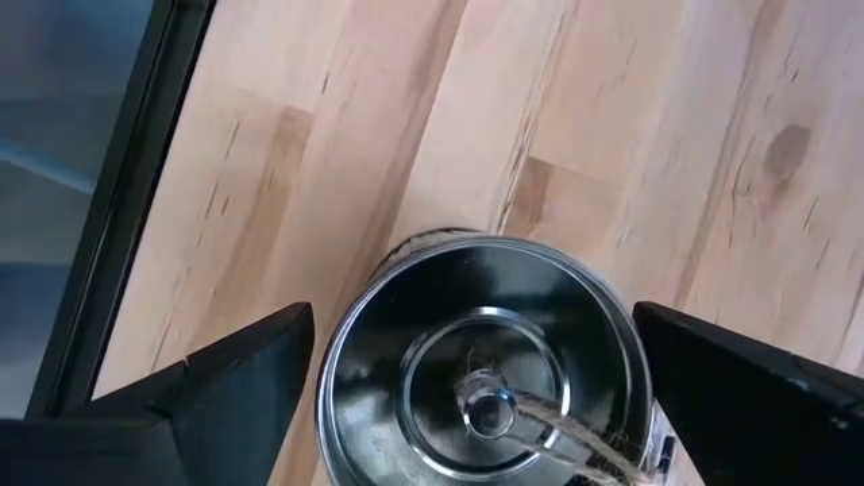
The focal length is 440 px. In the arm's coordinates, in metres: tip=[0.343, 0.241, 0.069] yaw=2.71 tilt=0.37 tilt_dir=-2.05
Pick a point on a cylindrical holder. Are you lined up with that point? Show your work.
Cylindrical holder: at (479, 358)
Going straight down, the gripper lands at: (482, 316)
Gap right in the image ≈ -0.002 m
Gap up in the image ≈ -0.008 m
Image right, in the arm's axes = (cos(yaw), sin(yaw)) = (cos(2.71), sin(2.71)) = (-0.908, 0.418)
Image up, in the arm's axes = (-sin(yaw), cos(yaw)) = (-0.418, -0.908)
Move = gap right * image right + gap up * image up = -0.002 * (-0.908, 0.418) + (-0.008) * (-0.418, -0.908) = (0.005, 0.006) m
Target = tip + move = (0.343, 0.241) + (0.005, 0.006) = (0.348, 0.247) m
Length of the move = sqrt(0.005^2 + 0.006^2) = 0.008 m
Lined up (within 0.02 m)? 0.008 < 0.02, so yes
